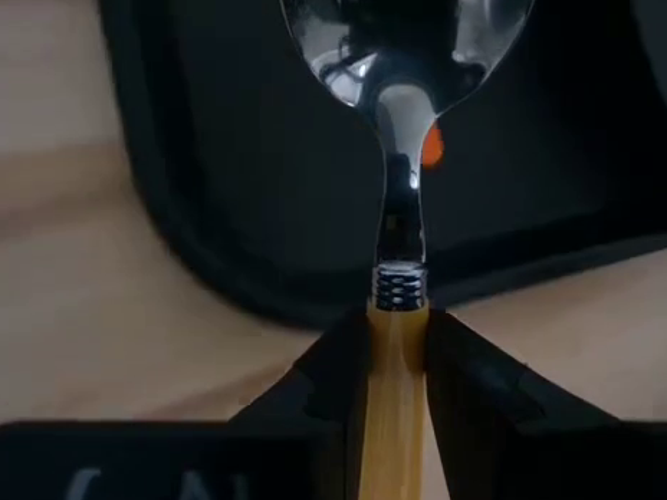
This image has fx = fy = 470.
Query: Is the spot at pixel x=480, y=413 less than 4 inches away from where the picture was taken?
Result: yep
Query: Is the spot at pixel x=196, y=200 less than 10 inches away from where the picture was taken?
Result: yep
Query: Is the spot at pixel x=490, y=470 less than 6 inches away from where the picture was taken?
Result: yep
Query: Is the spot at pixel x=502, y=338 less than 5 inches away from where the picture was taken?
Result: nope
